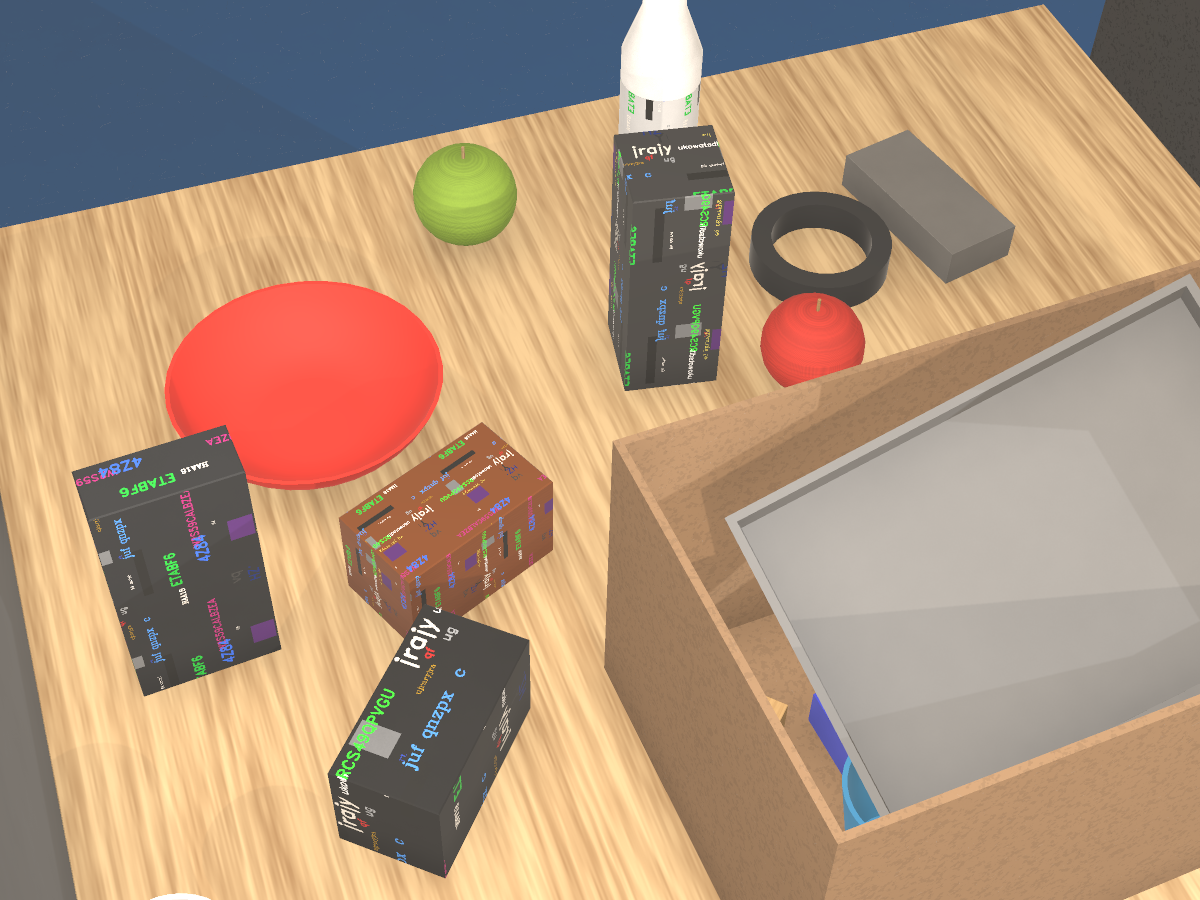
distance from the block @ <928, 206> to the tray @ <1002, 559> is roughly 0.47 m
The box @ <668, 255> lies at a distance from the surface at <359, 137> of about 1.50 m.
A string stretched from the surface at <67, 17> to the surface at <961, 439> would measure 2.15 m.
